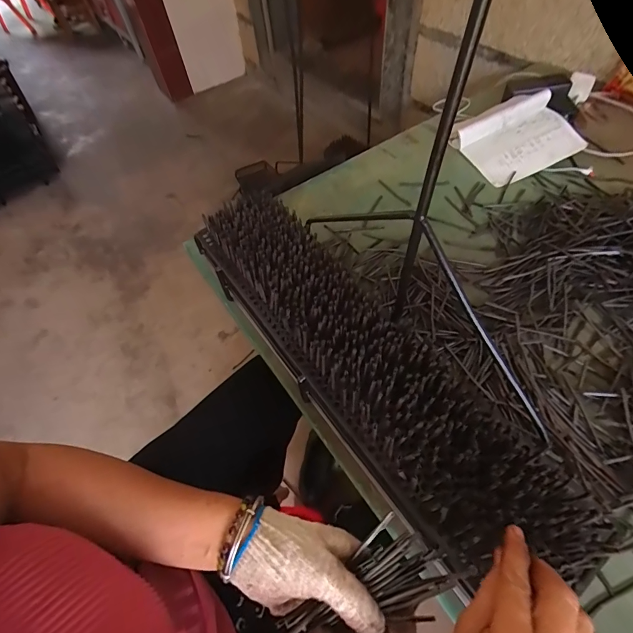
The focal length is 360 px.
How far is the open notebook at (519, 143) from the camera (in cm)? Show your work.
Edges: (452, 143), (586, 145)
Physical size ≈ 27.4 cm
Size in pixels = sqrt((586 - 452)^2 + (145 - 143)^2) = 134 px
Depth = focal length * physical size / size in pixels = 360 * 27.4 / 134 = 73.6 cm
